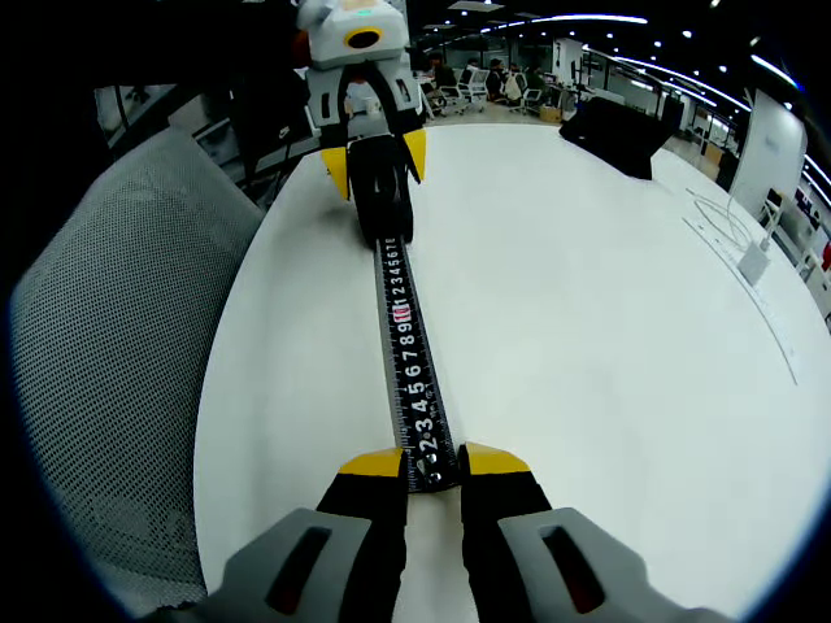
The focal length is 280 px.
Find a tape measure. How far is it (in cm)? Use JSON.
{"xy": [422, 431], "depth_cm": 12.3}
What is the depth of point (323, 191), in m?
0.326
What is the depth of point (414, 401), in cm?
13.3
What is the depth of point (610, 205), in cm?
26.3
